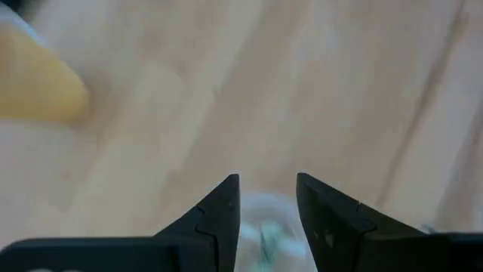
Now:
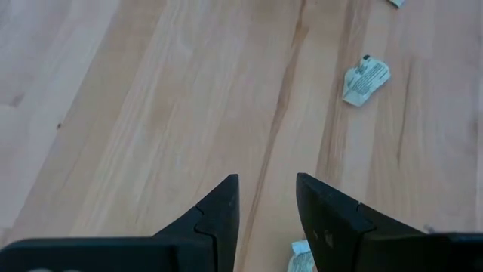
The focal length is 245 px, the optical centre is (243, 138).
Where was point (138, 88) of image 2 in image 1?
[287, 78]
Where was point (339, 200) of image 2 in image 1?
on the gripper
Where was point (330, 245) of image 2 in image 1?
on the gripper
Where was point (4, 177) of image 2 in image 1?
[177, 138]
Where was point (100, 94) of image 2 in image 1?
[253, 79]
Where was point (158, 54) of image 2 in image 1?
[307, 48]
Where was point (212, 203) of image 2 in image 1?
on the gripper
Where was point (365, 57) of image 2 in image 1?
out of view
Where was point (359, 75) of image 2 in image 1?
out of view
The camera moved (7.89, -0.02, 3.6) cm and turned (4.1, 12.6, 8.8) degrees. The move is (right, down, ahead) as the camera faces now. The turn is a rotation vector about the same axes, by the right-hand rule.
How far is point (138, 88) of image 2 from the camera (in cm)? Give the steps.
In image 1: (287, 78)
Lens distortion: small
Without the rotation = (287, 78) rotated by (-4.1, -12.6, -8.8) degrees = (225, 95)
Parallax in x = 225 - 138 = 87 px
Pixels from centre = 225 - 243 = -18 px
Depth = (focal length * move right - pixels from centre * move ahead) / parallax = (245 * 7.89 - (-18) * 3.6) / 87 = (1933.05 - (-64.8)) / 87 = 1997.85 / 87 = 23.0 cm
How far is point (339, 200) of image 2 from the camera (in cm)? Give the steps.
In image 1: it moves with the camera, so can't triangulate
Depth ~ 7.8 cm
